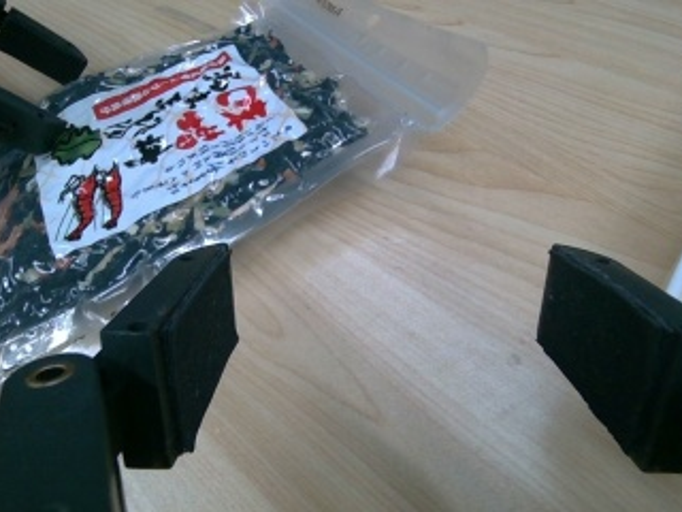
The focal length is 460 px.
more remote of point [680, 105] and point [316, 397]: Point [680, 105]
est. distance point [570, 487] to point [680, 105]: 205 millimeters
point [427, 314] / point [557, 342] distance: 80 millimeters
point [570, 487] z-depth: 142 millimeters
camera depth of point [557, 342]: 99 millimeters
